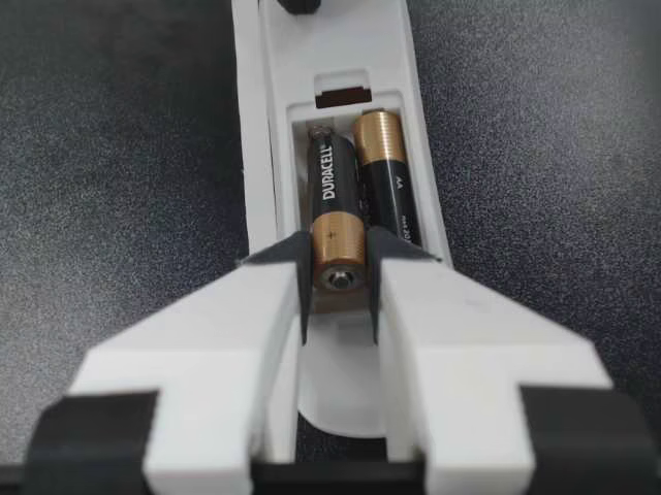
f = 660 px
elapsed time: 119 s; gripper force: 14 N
Guess how far the battery at pixel (333, 200) is from the lens. Give it in meters. Roughly is fine.
0.15
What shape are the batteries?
Cylindrical
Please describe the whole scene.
A white plastic device with an open battery compartment lies on a dark speckled surface. Two black and copper-coloured batteries are in the compartment, and the white and black fingers of a gripper are closing around one of them.
Tell me the distance from the camera to pixel (40, 88). Give it in meters. Roughly is fine.
0.22
How far is it from pixel (516, 33) over to the battery at pixel (333, 200) in meters? Roughly is fine.
0.11
Range to pixel (516, 33) in meters? Roughly is fine.
0.22
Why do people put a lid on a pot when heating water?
A lid keeps the heat in, so the water boils sooner.
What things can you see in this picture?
Two batteries, a white battery compartment, gripper fingers, a dark speckled surface
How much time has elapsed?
The elapsed time is 119 s.
